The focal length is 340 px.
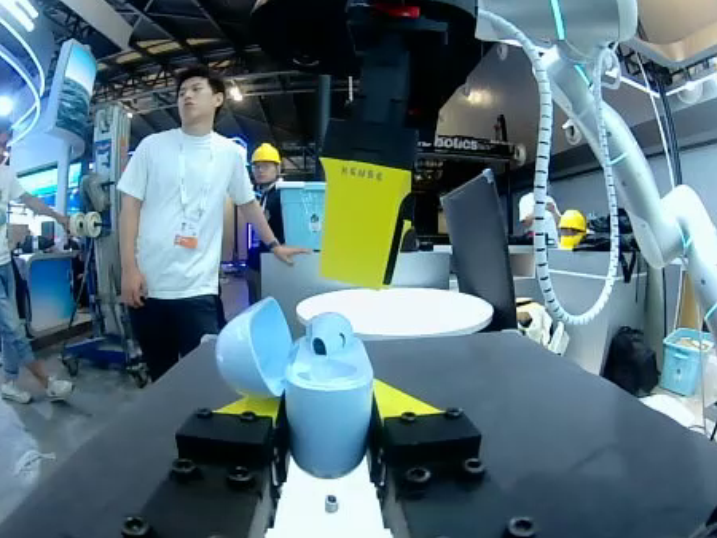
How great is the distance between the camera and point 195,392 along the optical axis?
0.40 meters

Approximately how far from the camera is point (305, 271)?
146.2 cm

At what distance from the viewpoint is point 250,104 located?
6242 millimetres

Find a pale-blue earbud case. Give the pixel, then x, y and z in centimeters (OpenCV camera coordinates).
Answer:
[329, 421], at (-0.8, 4.3, 8.8)

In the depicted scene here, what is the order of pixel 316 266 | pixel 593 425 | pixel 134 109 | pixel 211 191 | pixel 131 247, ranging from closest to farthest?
1. pixel 593 425
2. pixel 131 247
3. pixel 211 191
4. pixel 316 266
5. pixel 134 109

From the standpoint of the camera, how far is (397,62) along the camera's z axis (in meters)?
0.10

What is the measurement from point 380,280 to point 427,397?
13.86 inches

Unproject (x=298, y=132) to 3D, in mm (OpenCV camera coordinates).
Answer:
(-1215, -2850, 6534)

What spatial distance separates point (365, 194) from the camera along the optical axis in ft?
0.35

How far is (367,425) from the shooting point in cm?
9.6

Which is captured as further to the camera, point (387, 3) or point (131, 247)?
point (131, 247)

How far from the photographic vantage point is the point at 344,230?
11.4cm

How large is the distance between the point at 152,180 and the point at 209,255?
335mm

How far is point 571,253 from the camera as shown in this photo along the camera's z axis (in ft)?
6.10

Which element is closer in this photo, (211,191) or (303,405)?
(303,405)

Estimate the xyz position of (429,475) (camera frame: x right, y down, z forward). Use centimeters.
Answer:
(1.7, 4.7, 6.5)

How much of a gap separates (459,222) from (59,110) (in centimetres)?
330.7

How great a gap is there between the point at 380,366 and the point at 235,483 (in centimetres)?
48.7
